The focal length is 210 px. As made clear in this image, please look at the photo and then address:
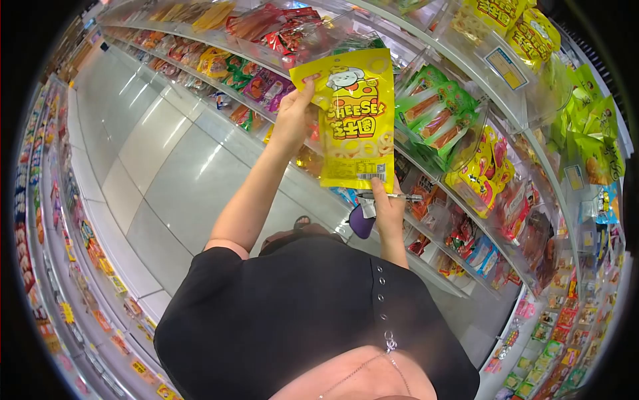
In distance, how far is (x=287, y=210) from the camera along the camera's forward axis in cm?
135.3

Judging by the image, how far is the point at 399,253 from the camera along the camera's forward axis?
37.0cm

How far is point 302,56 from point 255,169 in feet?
1.382

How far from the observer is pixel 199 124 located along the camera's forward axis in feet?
4.208

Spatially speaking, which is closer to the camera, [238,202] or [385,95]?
[385,95]

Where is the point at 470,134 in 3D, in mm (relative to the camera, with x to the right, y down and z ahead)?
(414, -202, 453)

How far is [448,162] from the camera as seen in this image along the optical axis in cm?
47.9

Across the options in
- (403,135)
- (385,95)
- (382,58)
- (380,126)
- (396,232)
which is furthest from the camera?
(403,135)

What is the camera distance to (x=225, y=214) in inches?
12.41

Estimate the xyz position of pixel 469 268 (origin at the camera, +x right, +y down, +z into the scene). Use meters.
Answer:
(0.698, 0.310, 0.780)

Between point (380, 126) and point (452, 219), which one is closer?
point (380, 126)

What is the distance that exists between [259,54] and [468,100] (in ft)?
2.083

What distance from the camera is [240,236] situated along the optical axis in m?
0.324

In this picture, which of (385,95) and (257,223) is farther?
(257,223)

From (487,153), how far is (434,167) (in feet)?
0.645

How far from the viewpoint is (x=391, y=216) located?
0.358m

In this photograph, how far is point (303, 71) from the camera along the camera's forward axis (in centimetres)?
24.5

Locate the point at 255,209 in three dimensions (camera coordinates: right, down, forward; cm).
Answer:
(-11.5, 0.8, 32.3)

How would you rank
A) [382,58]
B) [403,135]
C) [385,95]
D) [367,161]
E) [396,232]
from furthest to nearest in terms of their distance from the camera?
[403,135] → [396,232] → [367,161] → [385,95] → [382,58]

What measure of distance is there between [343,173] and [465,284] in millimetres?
1202

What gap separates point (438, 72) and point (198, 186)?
54.57 inches

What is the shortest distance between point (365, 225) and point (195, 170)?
1.226 m

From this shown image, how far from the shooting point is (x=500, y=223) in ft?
1.552
